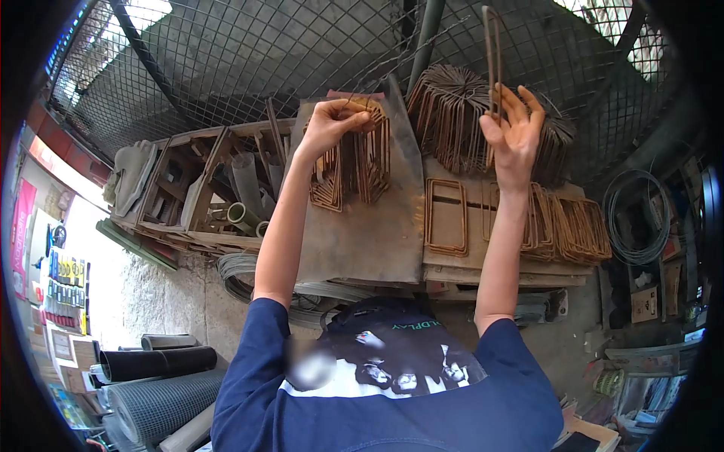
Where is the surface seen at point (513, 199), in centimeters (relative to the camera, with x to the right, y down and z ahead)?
(19.3, -3.3, 25.3)

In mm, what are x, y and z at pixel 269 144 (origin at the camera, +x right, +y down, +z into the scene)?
(-483, -414, 1066)

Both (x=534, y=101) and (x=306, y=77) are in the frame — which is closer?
(x=534, y=101)

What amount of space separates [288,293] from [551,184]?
83.3cm

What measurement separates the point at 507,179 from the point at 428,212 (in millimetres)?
308

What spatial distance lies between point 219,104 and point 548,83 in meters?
1.599

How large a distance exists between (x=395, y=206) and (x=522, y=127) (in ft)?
1.170

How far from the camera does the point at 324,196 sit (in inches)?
22.11

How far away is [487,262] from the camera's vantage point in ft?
1.102

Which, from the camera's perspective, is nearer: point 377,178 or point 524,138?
point 524,138

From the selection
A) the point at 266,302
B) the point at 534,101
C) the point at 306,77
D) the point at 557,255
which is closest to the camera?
the point at 534,101

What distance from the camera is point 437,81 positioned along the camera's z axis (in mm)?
479

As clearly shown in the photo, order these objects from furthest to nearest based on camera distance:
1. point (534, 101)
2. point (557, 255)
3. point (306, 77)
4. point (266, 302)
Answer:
point (306, 77)
point (557, 255)
point (266, 302)
point (534, 101)

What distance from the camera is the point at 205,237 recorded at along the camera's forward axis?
2.605 ft

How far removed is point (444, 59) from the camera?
2.190 ft

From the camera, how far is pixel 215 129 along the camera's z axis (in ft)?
3.219

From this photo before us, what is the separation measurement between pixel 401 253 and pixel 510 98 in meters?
0.376

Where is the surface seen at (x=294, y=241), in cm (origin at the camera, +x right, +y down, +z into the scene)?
(-11.2, 2.5, 35.9)

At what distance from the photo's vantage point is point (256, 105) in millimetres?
1015

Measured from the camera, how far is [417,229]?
52.6cm

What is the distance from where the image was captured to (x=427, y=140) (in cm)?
59.9

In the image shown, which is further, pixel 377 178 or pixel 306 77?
pixel 306 77

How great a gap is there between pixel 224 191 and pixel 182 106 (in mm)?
647
